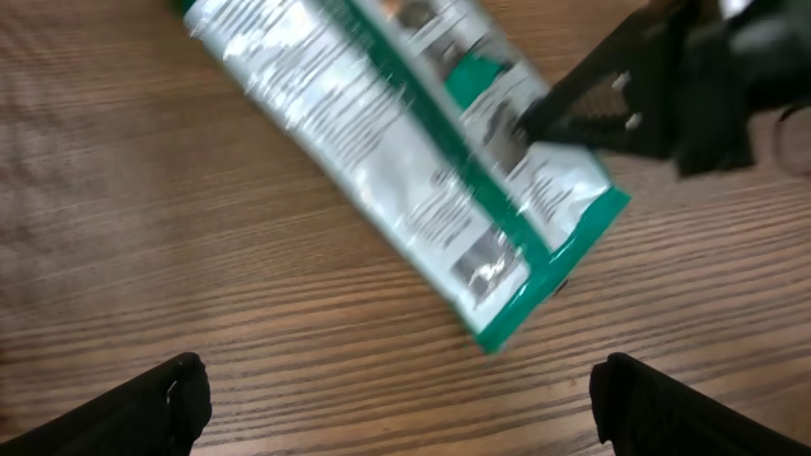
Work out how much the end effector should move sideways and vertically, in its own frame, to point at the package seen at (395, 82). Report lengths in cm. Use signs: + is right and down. [-0.6, -4.4]
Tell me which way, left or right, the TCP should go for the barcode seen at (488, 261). right
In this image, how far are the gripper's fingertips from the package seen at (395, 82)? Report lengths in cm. 18.4
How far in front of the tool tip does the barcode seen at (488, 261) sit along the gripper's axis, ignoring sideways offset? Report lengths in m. 0.145
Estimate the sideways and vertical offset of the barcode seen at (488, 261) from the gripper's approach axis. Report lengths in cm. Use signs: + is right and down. [5.0, 5.5]
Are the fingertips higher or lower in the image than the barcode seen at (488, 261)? lower
